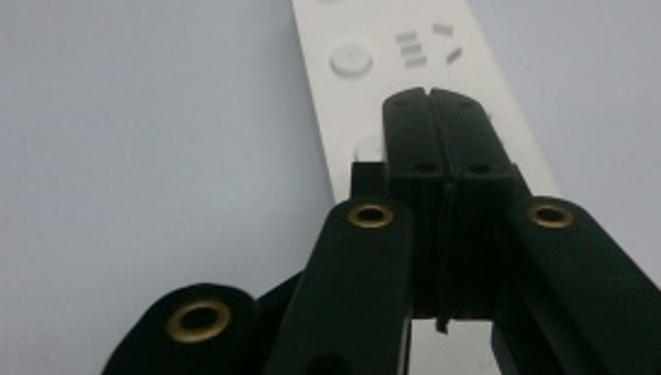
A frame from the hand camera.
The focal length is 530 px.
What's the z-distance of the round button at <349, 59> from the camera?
18.7 centimetres
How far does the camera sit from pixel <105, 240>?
19.8 centimetres
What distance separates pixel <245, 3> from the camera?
26.1 centimetres
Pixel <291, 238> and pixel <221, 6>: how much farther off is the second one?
7.3 centimetres
